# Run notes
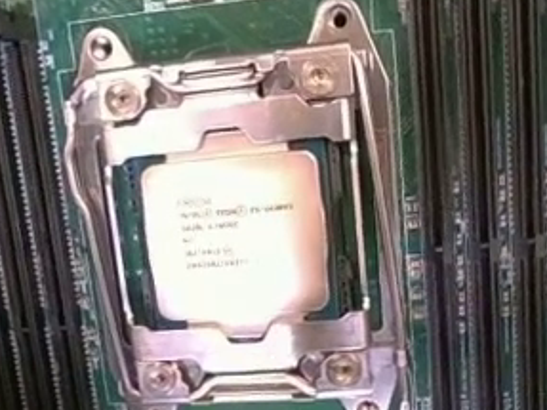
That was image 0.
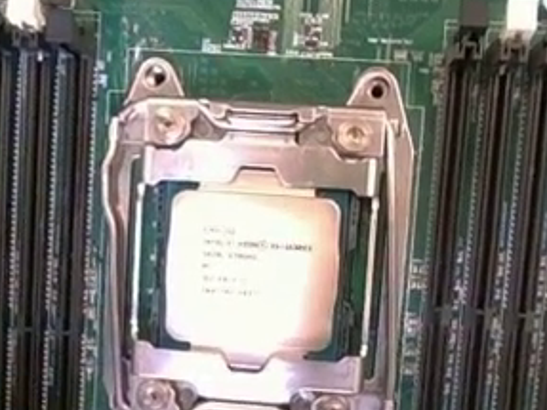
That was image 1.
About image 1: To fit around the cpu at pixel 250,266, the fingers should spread 4.4 cm.
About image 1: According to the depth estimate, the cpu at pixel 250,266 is 18.8 cm from the camera.
